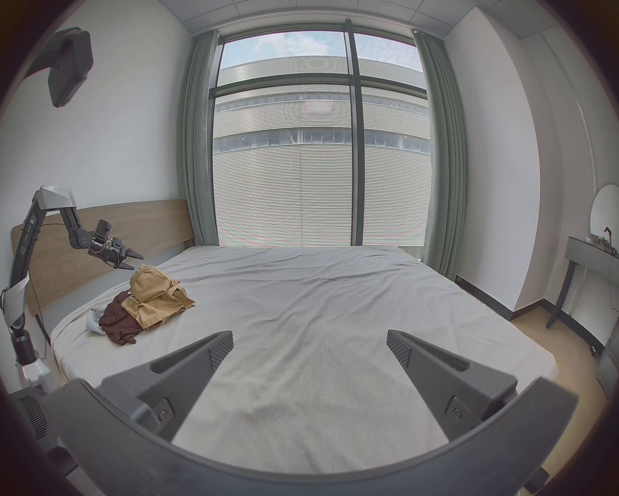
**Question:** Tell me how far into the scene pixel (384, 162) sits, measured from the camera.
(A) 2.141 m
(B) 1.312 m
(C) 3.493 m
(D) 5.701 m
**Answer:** B

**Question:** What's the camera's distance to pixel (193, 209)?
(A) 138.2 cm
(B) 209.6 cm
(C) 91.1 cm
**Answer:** A

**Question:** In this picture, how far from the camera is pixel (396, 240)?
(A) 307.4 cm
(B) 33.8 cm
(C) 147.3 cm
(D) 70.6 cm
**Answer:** C

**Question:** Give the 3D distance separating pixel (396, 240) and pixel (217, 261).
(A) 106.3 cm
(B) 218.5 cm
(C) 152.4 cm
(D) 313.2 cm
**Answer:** C

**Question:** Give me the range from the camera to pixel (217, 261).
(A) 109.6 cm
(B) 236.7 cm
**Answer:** A

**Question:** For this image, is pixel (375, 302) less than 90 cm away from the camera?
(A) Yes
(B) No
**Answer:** A

